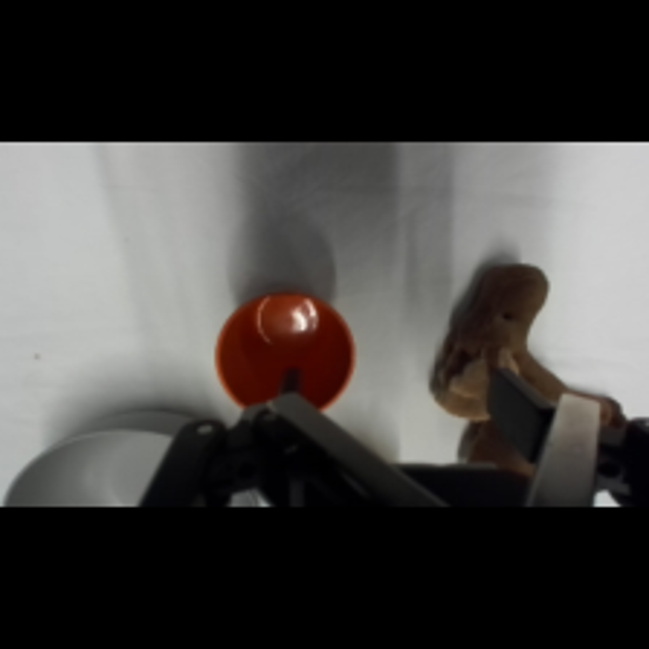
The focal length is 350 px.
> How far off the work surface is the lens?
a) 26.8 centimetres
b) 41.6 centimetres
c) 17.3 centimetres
a
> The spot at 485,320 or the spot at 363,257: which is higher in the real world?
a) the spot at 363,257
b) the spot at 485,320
b
